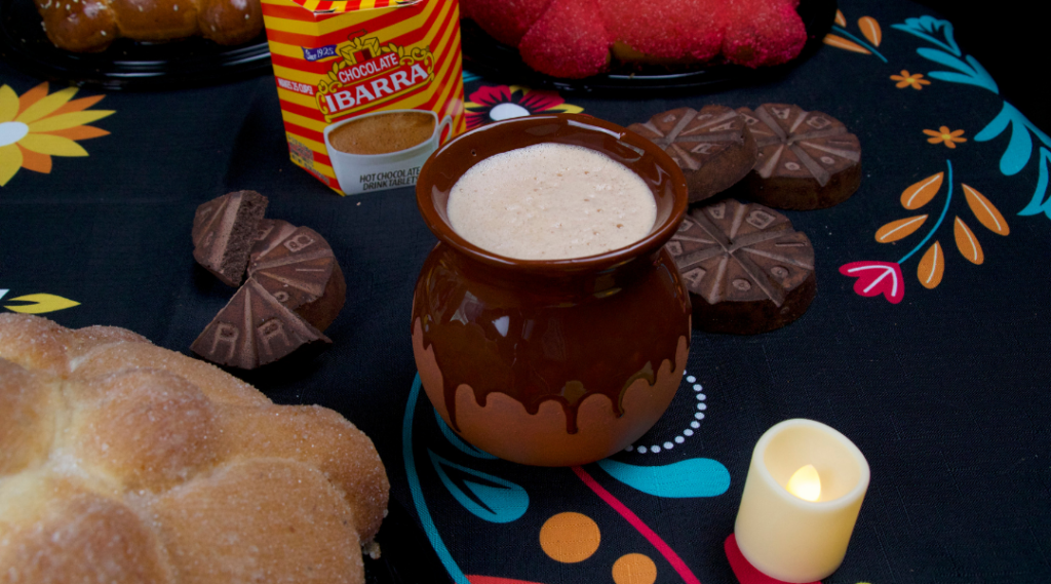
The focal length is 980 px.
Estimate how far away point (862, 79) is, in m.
0.495
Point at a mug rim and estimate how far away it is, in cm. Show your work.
Location: (566, 263)
Endpoints: (417, 202), (688, 197)
Size in the image = sqrt((688 - 417)^2 + (202 - 197)^2) = 271 px
Actual size ≈ 7.5 cm
Depth = focal length * actual size / size in the image = 980 * 7.5 / 271 = 27.1 cm
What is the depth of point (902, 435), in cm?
32.9
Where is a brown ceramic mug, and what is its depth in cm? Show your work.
Location: (551, 313)
Endpoints: (548, 464), (557, 115)
Size in the image = sqrt((557 - 548)^2 + (464 - 115)^2) = 349 px
Actual size ≈ 10.1 cm
Depth = focal length * actual size / size in the image = 980 * 10.1 / 349 = 28.4 cm
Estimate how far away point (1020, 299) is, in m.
0.375
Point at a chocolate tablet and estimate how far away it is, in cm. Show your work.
Location: (743, 268)
Endpoints: (679, 226), (806, 308)
Size in the image = sqrt((806 - 679)^2 + (308 - 226)^2) = 151 px
Actual size ≈ 5.6 cm
Depth = focal length * actual size / size in the image = 980 * 5.6 / 151 = 36.3 cm
